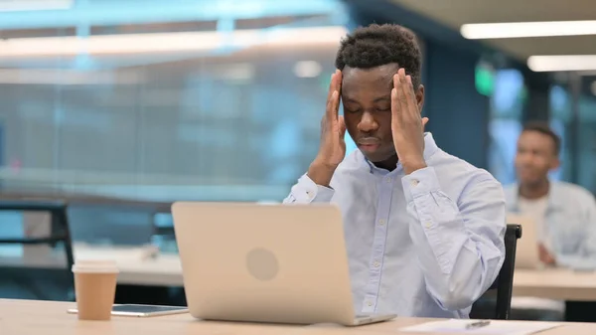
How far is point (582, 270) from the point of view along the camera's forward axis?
4.14 m

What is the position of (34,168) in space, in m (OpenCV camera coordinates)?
(-2.15, 0.01, 8.18)

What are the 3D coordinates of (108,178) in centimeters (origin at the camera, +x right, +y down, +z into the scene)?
(-155, 9, 823)

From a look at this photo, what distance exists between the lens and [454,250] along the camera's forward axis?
2.10 meters

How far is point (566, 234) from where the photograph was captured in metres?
5.27

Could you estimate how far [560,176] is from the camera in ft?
35.2

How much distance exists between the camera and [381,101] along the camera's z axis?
224 cm

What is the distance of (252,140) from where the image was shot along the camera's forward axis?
329 inches

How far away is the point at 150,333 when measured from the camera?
168cm

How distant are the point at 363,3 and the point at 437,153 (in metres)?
6.39

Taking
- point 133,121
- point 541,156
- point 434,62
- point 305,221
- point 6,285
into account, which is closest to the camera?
point 305,221

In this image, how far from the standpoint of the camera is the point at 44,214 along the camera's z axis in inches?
159

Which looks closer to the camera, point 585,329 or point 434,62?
point 585,329

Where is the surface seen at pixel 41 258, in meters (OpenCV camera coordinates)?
(-1.00, 0.36, 3.91)

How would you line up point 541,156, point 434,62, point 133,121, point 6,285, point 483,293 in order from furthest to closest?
point 434,62 → point 133,121 → point 541,156 → point 6,285 → point 483,293

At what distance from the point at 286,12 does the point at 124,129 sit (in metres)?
1.67

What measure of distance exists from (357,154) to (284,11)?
611cm

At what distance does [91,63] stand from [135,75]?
1.23ft

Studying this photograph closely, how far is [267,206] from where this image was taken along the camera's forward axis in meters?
1.72

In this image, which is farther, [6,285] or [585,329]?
[6,285]

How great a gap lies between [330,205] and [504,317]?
74cm

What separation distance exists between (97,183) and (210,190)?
0.92 meters

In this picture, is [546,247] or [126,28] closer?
[546,247]
